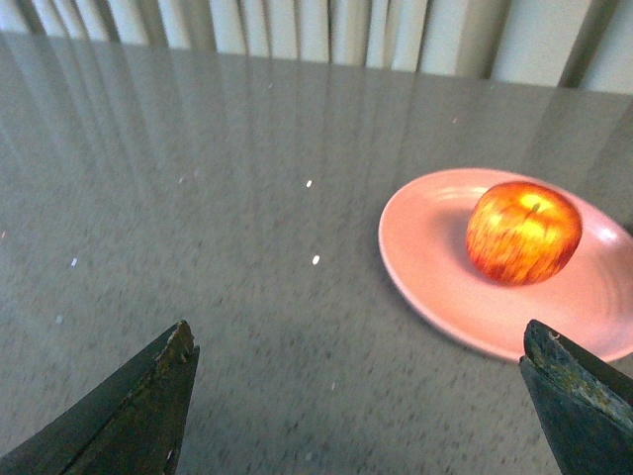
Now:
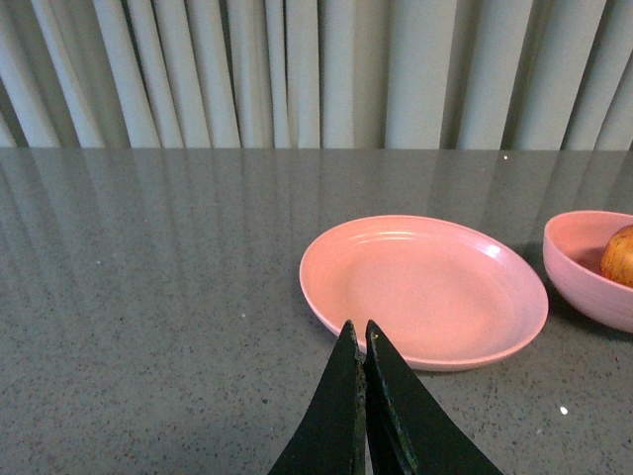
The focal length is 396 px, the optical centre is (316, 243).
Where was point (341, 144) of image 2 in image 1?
[441, 70]
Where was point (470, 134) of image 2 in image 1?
[601, 70]
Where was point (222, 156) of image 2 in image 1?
[308, 72]
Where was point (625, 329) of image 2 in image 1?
out of view
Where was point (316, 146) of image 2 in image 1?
[412, 69]
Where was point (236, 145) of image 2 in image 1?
[325, 60]
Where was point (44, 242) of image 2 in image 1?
[132, 152]
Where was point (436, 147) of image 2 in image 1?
[554, 85]
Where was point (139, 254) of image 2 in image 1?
[219, 177]
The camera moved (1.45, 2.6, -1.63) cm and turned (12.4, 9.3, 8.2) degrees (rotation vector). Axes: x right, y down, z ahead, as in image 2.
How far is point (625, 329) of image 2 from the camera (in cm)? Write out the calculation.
Match in image 1: out of view, so can't triangulate
Depth by eye ≈ 27.9 cm
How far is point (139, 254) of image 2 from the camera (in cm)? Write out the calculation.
Match in image 1: (219, 177)
Lens distortion: small
Without the rotation = (219, 177) rotated by (-12.4, -9.3, -8.2) degrees = (146, 282)
Shift in y = 282 − 254 = 28 px
Pixels from centre = 282 − 243 = 39 px
Depth = (focal length × move down − pixels from centre × move ahead) ÷ shift = (396 × 2.6 − 39 × (-1.63)) ÷ 28 = (1029.6 − (-63.57)) ÷ 28 = 1093.17 ÷ 28 = 39.0 cm
